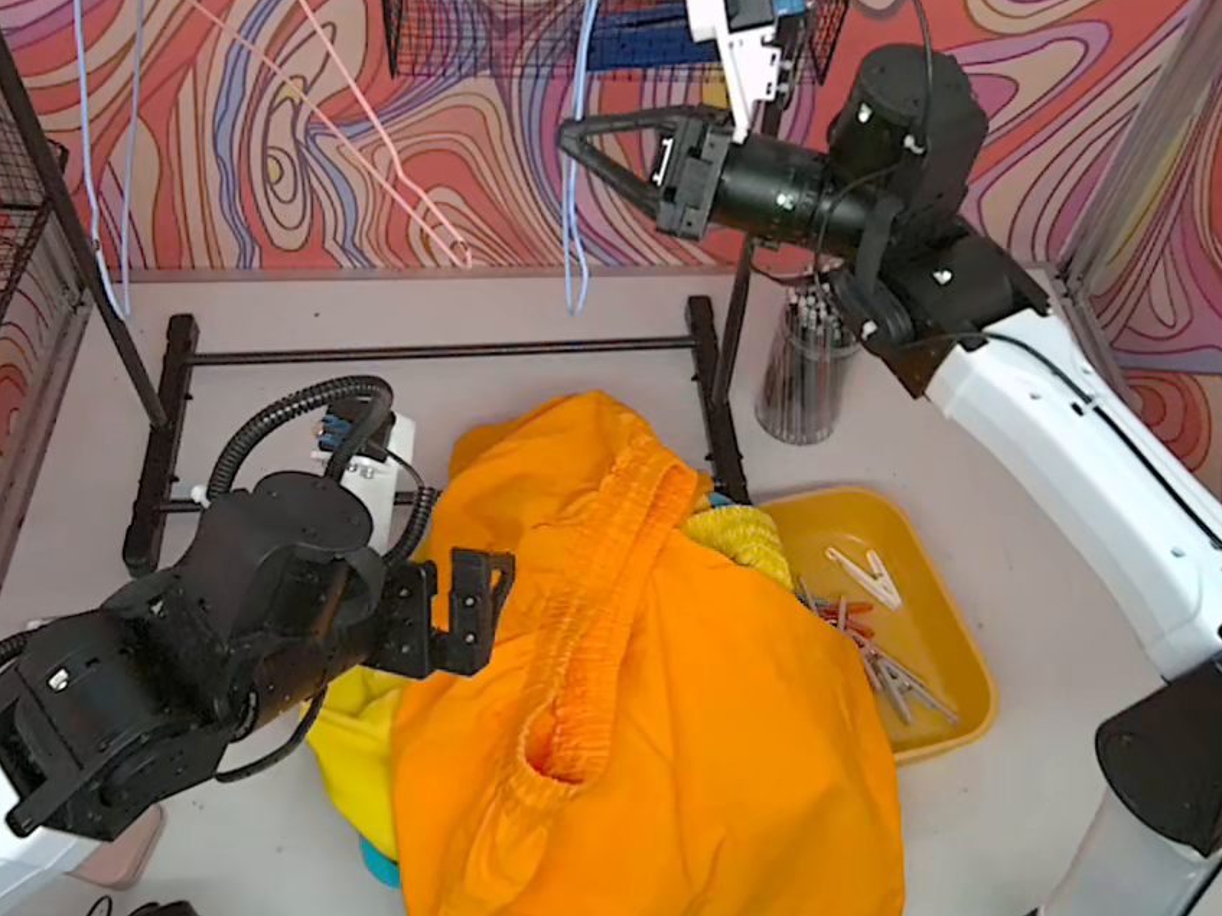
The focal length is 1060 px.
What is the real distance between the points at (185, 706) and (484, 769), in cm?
33.7
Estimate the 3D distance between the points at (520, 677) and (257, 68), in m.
0.670
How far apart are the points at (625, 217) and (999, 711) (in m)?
0.645
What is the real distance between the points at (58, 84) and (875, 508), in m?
0.898
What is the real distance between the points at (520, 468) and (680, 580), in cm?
15.6
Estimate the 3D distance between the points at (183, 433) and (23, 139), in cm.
38.5
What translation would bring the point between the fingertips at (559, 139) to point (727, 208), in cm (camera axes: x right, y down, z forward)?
9.6, 4.7, -3.3
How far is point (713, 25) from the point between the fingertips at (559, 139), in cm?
11.2
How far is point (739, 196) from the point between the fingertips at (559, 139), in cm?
11.6
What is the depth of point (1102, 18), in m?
1.019
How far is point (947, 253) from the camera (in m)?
0.571
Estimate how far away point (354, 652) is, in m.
0.540
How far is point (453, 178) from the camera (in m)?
1.160
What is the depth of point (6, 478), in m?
1.106
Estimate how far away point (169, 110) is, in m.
1.098
